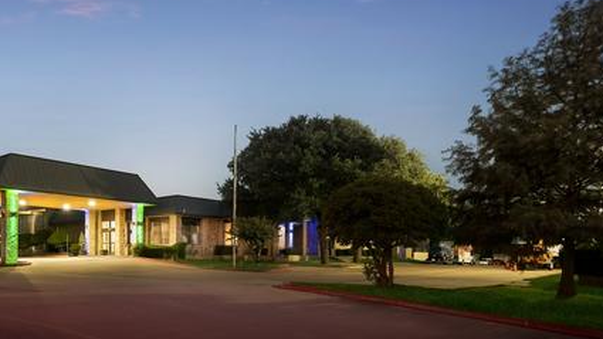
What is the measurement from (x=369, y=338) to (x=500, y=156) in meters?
8.55

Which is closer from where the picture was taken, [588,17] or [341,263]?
[588,17]

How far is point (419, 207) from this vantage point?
19834mm

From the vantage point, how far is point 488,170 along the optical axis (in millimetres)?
16178

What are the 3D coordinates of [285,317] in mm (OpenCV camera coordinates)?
(-377, 3769, 13560)

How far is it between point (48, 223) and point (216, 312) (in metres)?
53.4

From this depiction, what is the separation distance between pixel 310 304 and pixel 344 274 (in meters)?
15.5

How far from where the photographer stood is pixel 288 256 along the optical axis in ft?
162

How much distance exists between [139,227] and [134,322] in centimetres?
3335

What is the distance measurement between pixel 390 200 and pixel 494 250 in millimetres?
4285

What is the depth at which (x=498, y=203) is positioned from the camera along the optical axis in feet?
56.4

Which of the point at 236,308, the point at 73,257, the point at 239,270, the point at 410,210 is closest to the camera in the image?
the point at 236,308

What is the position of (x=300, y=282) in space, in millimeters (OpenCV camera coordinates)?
(-28, 5018, 23409)

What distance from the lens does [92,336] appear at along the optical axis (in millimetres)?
10804

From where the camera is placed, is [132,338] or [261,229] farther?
[261,229]

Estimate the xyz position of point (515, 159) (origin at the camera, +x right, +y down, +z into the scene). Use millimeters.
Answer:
(6797, -313, 16250)

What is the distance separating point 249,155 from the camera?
1816 inches

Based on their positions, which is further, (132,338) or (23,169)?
(23,169)

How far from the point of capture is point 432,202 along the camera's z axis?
20320mm

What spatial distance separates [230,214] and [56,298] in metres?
33.1

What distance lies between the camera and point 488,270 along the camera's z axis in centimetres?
3924

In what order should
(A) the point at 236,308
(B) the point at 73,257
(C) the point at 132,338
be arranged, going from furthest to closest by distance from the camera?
(B) the point at 73,257 > (A) the point at 236,308 > (C) the point at 132,338

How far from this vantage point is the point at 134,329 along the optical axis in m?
11.7
